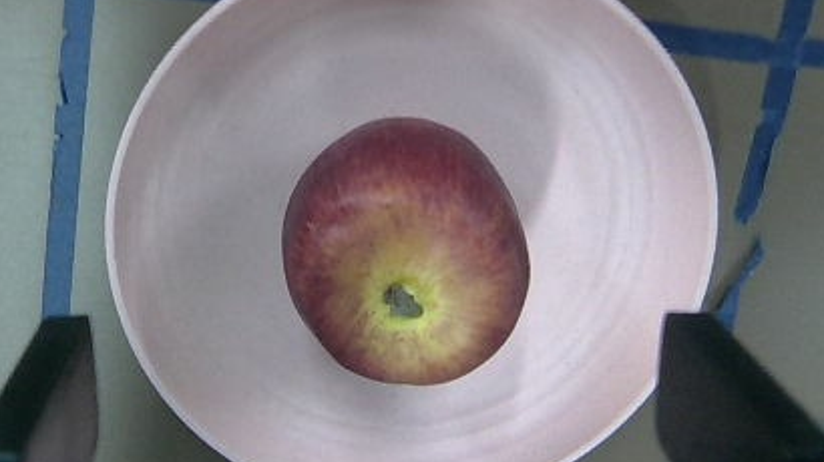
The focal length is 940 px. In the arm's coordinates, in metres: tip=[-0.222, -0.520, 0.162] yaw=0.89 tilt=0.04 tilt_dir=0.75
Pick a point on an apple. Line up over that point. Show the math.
Apple: at (402, 240)
Where the gripper would land: (340, 170)
Error right in the picture ≈ 0.016 m
Error up in the picture ≈ -0.015 m
Picture right, in the arm's axes = (cos(yaw), sin(yaw)) = (cos(0.89), sin(0.89)) = (0.629, 0.777)
Picture up, in the arm's axes = (-sin(yaw), cos(yaw)) = (-0.777, 0.629)
Move = error right × picture right + error up × picture up = 0.016 × (0.629, 0.777) + (-0.015) × (-0.777, 0.629) = (0.022, 0.003) m
Goal = tip + move = (-0.222, -0.520) + (0.022, 0.003) = (-0.200, -0.517) m
Length of the move = √(0.022² + 0.003²) = 0.022 m
Lined up before the move (within 0.02 m)? 0.022 ≥ 0.02, so no
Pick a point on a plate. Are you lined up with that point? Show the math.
Plate: at (465, 33)
Where the gripper would land: (340, 170)
Error right in the picture ≈ 0.043 m
Error up in the picture ≈ 0.032 m
Picture right, in the arm's axes = (cos(yaw), sin(yaw)) = (cos(0.89), sin(0.89)) = (0.629, 0.777)
Picture up, in the arm's axes = (-sin(yaw), cos(yaw)) = (-0.777, 0.629)
Move = error right × picture right + error up × picture up = 0.043 × (0.629, 0.777) + 0.032 × (-0.777, 0.629) = (0.002, 0.054) m
Goal = tip + move = (-0.222, -0.520) + (0.002, 0.054) = (-0.220, -0.466) m
Length of the move = √(0.002² + 0.054²) = 0.054 m
Lined up (within 0.02 m)? 0.054 ≥ 0.02, so no
